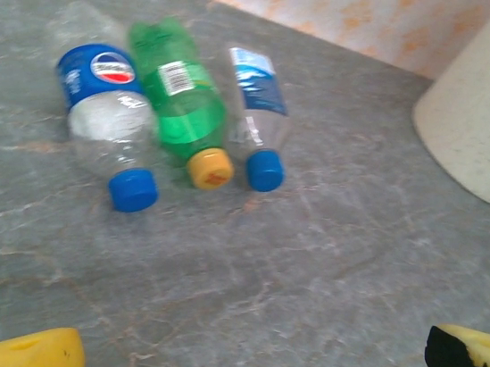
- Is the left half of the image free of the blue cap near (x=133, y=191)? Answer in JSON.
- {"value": "no"}
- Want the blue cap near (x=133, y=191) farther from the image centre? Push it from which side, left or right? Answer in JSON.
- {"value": "right"}
